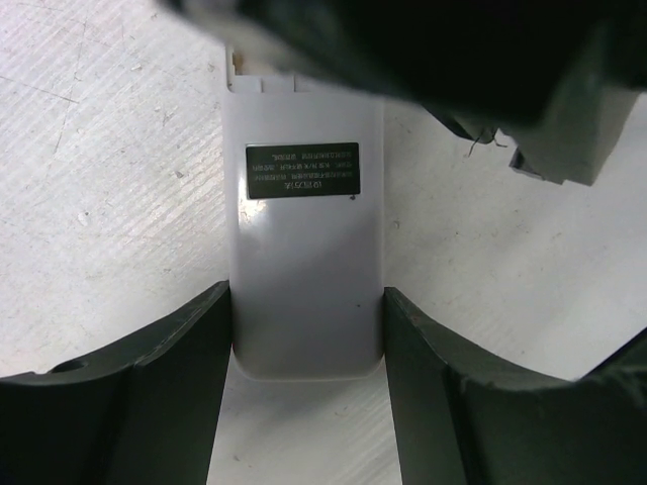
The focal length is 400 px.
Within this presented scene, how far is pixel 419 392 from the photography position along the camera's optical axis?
0.284 ft

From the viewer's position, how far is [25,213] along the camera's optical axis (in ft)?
0.468

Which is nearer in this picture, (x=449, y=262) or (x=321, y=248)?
(x=321, y=248)

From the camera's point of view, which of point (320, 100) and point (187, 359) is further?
point (320, 100)

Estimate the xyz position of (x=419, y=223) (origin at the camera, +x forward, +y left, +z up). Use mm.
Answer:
(156, -38, 9)

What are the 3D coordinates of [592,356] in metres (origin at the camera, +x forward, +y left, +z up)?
(0.172, -0.119, -0.048)

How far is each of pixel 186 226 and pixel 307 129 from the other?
5.9cm

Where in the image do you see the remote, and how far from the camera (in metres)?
[303,243], 0.132 metres

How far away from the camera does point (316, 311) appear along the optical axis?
13.6cm

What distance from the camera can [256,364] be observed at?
139 millimetres

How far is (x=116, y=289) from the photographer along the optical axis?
150 mm

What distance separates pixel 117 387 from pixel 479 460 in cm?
5.8

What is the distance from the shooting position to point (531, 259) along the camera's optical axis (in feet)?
0.532

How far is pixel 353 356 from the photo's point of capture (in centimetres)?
13.9

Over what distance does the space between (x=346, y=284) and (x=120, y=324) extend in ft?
0.292

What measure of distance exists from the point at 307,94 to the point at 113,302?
10.5 cm

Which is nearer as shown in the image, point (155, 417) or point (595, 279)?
point (155, 417)

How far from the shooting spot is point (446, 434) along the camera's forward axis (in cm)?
6.7
